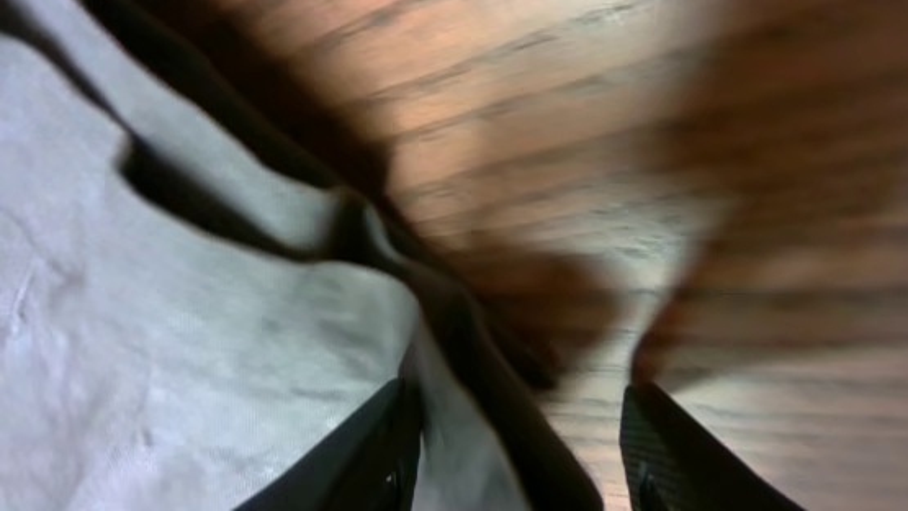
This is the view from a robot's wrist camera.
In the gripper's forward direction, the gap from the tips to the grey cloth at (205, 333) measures 3.0 centimetres.
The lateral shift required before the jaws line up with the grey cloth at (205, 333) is 7.5 centimetres left.
